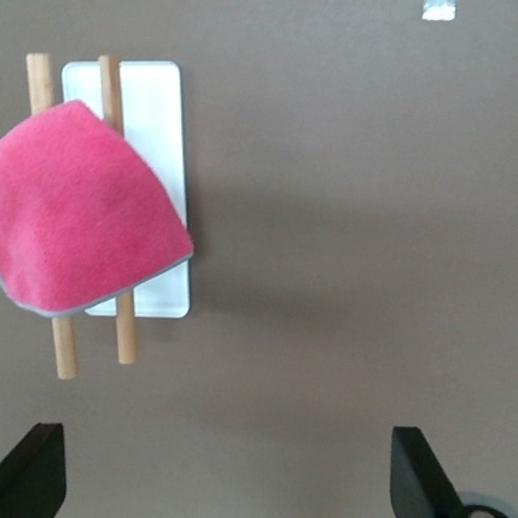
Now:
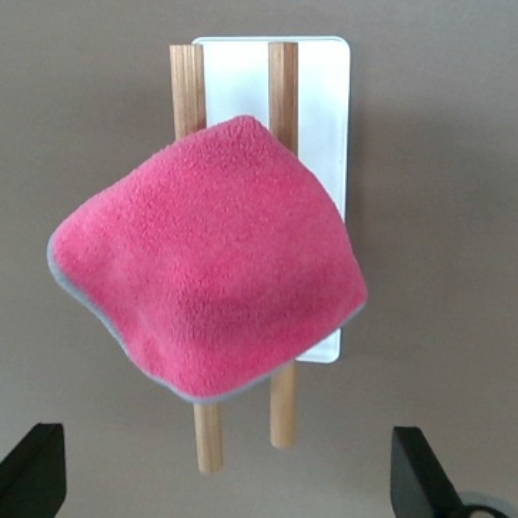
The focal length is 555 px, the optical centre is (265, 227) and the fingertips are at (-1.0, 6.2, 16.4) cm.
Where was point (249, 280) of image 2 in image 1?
[83, 214]
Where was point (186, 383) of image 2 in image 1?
[44, 300]
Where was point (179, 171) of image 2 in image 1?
[29, 135]
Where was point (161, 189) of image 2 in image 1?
[18, 147]
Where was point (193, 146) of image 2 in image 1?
[39, 118]
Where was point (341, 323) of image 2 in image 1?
[171, 264]
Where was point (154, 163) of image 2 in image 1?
[14, 131]
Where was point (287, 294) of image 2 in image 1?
[115, 228]
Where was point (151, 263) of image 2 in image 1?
[14, 203]
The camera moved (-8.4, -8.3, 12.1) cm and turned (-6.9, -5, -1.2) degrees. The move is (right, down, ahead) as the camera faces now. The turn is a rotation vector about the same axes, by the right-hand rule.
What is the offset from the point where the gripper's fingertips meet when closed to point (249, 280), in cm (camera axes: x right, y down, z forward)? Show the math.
Same point in image 1: (83, 214)
Lens distortion: small
Corrected for the turn = (83, 214) rotated by (6.9, 5, 1.2) degrees = (135, 144)
Disparity in y = 144 - 280 = -136 px
Pixels from centre = 144 - 227 = -83 px
Depth = (focal length * move down - pixels from centre * move ahead) / disparity = (555 * (-8.3) - (-83) * 12.1) / (-136) = (-4606.5 - (-1004.3)) / (-136) = -3602.2 / (-136) = 26.5 cm
Right of the camera = (x - centre x) * depth / focal length = (249 - 265) * 26.5 / 555 = -0.8 cm
Down from the camera = (y - centre y) * depth / focal length = (280 - 227) * 26.5 / 555 = 2.5 cm
Offset = (right, down, depth) - fingertips = (-0.8, 2.5, 26.5) - (-1.0, 6.2, 16.4) = (0.2, -3.7, 10.1) cm
Between the fingers? no
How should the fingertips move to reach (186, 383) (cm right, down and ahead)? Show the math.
Same point in image 1: (44, 300)
Lens distortion: small
Corrected for the turn = (44, 300) rotated by (6.9, 5, 1.2) degrees = (99, 228)
Disparity in y = 228 - 383 = -155 px
Pixels from centre = 228 - 227 = 1 px
Depth = (focal length * move down - pixels from centre * move ahead) / disparity = (555 * (-8.3) - 1 * 12.1) / (-155) = (-4606.5 - 12.1) / (-155) = -4618.6 / (-155) = 29.8 cm
Right of the camera = (x - centre x) * depth / focal length = (186 - 265) * 29.8 / 555 = -4.2 cm
Down from the camera = (y - centre y) * depth / focal length = (383 - 227) * 29.8 / 555 = 8.4 cm
Offset = (right, down, depth) - fingertips = (-4.2, 8.4, 29.8) - (-1.0, 6.2, 16.4) = (-3.2, 2.2, 13.4) cm
Between the fingers? no
